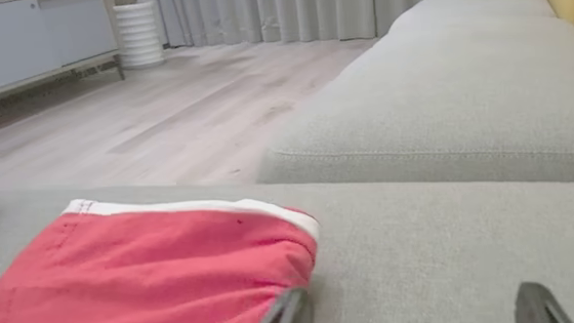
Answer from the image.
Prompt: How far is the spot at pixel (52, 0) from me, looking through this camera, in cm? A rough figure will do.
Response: 296 centimeters

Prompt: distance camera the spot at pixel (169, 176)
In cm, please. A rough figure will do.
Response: 172 centimeters

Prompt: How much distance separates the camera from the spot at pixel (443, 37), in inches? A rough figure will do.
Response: 47 inches

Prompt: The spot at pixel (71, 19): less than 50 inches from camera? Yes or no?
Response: no

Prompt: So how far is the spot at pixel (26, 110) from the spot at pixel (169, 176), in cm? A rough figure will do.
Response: 155 centimeters

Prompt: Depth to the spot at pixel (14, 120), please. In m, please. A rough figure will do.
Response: 2.75 meters

